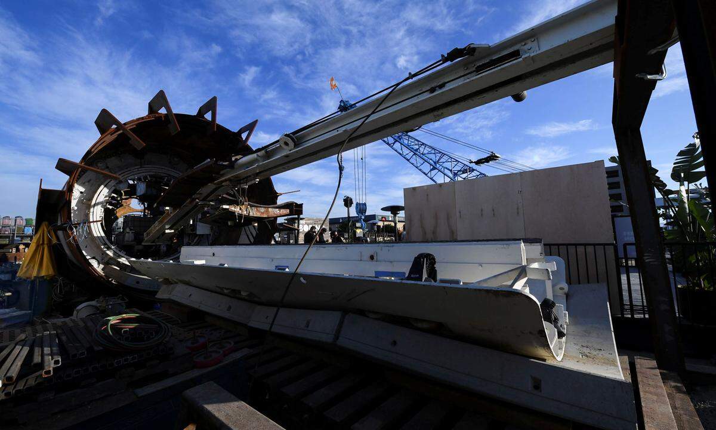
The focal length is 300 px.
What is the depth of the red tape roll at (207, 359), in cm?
291.0
